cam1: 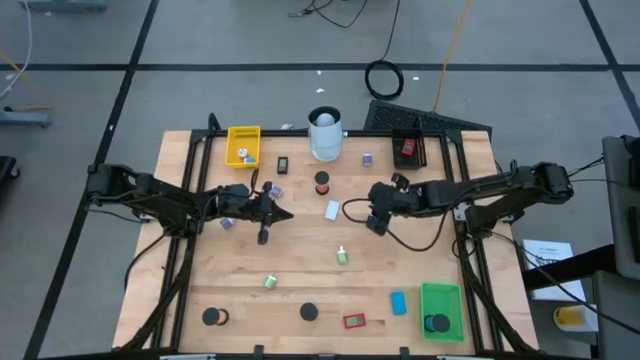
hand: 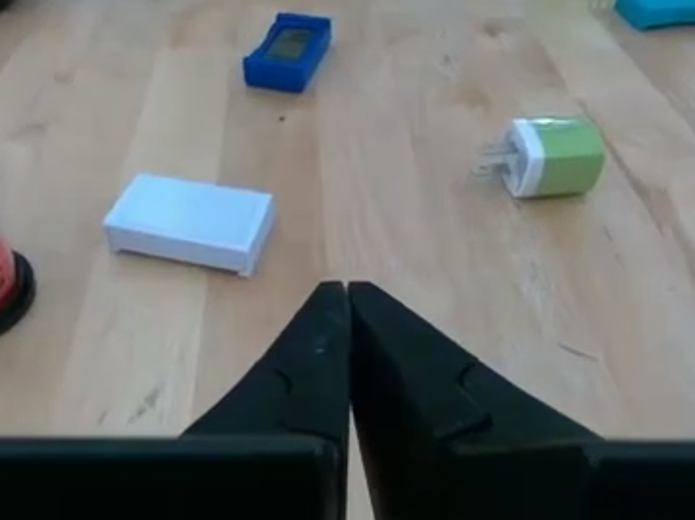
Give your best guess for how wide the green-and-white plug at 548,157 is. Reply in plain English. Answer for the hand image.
A grasp on the green-and-white plug at 548,157 requires a jaw opening of about 34 mm.
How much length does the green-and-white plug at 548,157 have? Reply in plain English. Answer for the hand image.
In the real world, the longest dimension of the green-and-white plug at 548,157 is about 51 mm.
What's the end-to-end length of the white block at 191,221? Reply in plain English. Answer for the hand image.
At its longest, the white block at 191,221 measures roughly 63 mm.
